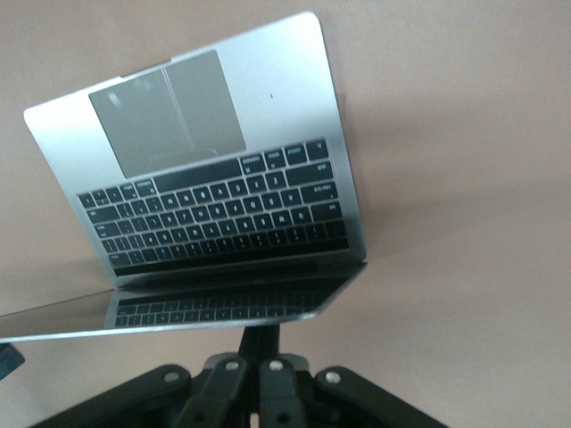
**Question:** the depth at point (266, 17) in cm?
**Answer:** 26.5 cm

**Question:** Is point (480, 110) in front of point (389, 398), as seen from the camera?
**Answer:** No

**Question:** Need depth of point (522, 180) from the camera. Use cm.
**Answer:** 27.4 cm

**Question:** Are the camera and point (294, 246) separated by more than 14 cm?
**Answer:** Yes

**Question:** How far is point (266, 17) away from point (389, 398) in cm?
**Answer:** 26.9 cm

